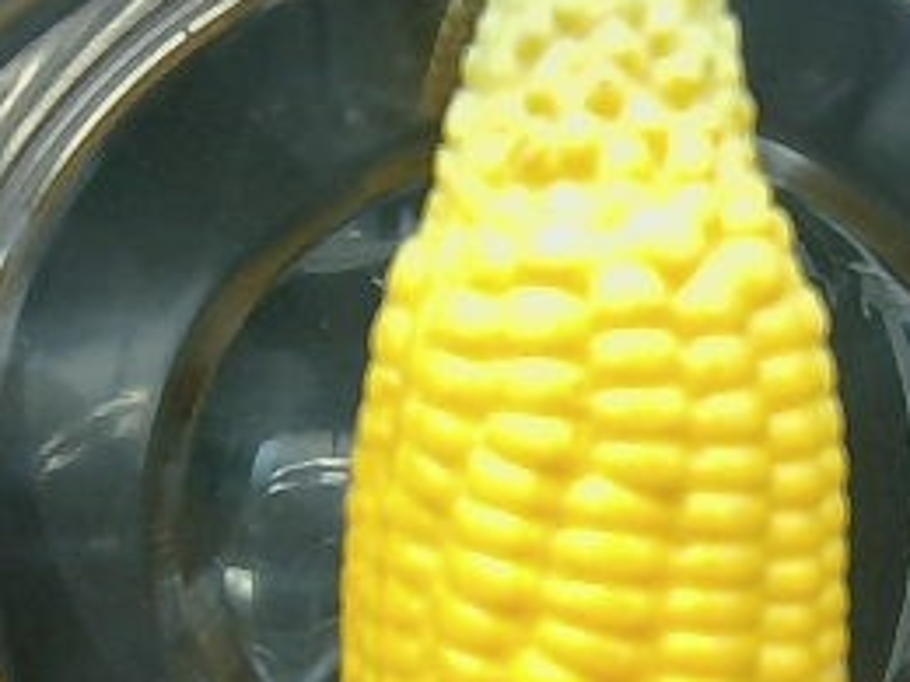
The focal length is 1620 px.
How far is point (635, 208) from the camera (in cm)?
12.1
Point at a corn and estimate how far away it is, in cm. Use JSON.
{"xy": [596, 547], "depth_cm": 12.0}
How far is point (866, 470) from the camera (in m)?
0.249
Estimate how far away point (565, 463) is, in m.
0.120
